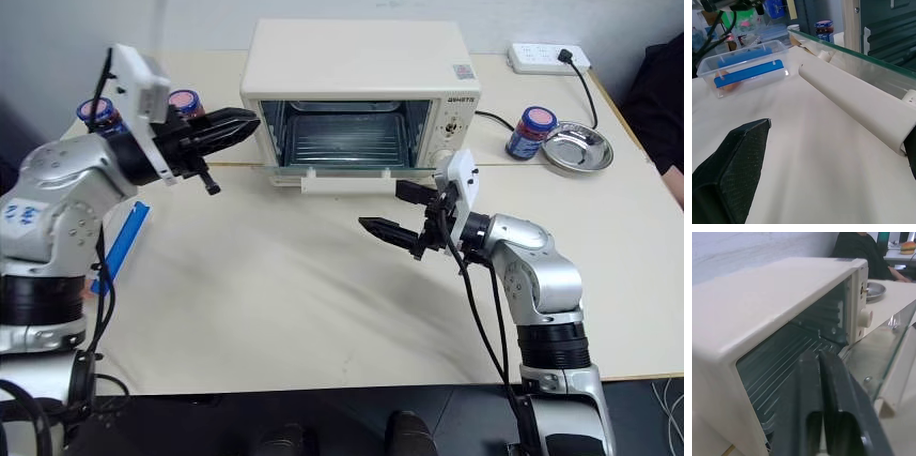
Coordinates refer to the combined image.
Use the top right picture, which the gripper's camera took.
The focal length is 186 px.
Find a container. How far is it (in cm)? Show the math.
Location: (745, 67)
Edge pixels: (704, 80), (787, 58)
Apparent size = sqrt((787 - 704)^2 + (80 - 58)^2) = 86 px
True size ≈ 18.0 cm
Depth = focal length * true size / apparent size = 186 * 18.0 / 86 = 38.9 cm
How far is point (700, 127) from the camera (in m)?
0.348
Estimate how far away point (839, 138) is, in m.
0.260
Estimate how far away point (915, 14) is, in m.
0.301
